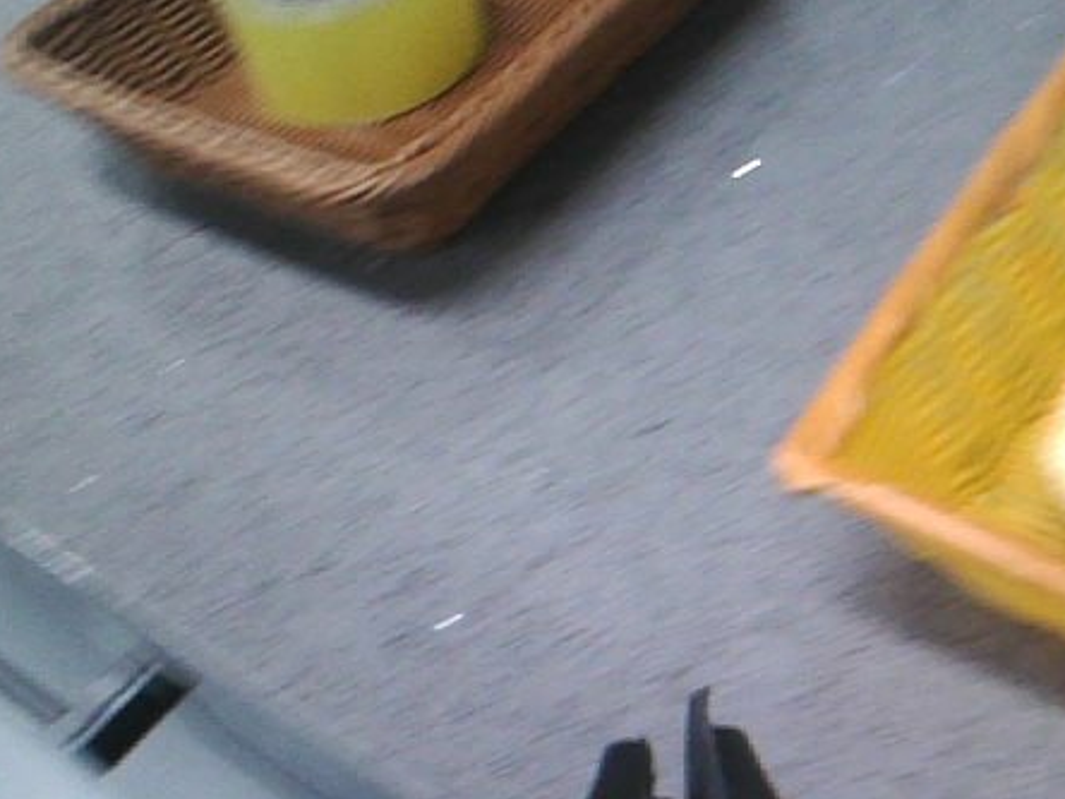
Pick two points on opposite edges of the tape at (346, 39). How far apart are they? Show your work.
Physical size ≈ 10.9 cm
Opposite edges: (236, 40), (485, 40)
Apparent size = 485 - 236 = 249 px
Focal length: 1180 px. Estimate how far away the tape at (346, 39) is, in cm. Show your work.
Depth = focal length * physical size / apparent size = 1180 * 10.9 / 249 = 51.7 cm
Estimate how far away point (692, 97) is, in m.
0.541
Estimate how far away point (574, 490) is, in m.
0.409
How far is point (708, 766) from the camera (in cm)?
10.3
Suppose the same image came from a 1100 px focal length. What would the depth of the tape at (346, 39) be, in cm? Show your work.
Depth = focal length * physical size / apparent size = 1100 * 10.9 / 249 = 48.2 cm
